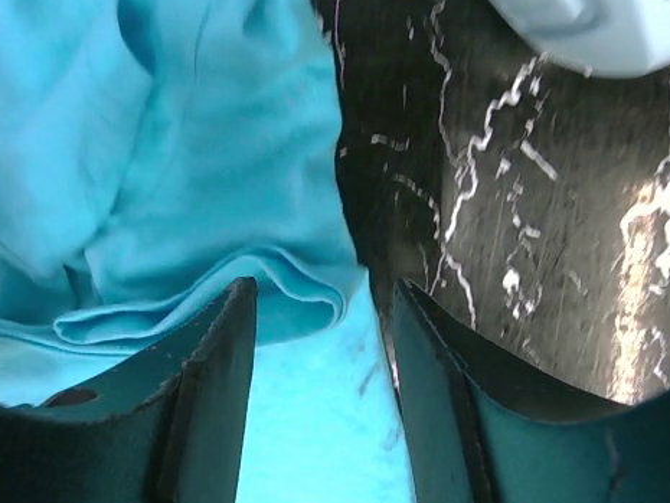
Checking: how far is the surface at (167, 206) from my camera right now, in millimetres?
roughly 196 millimeters
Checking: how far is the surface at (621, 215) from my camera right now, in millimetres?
roughly 200 millimeters
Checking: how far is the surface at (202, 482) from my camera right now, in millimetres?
roughly 90 millimeters
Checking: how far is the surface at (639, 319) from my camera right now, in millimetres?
roughly 211 millimeters
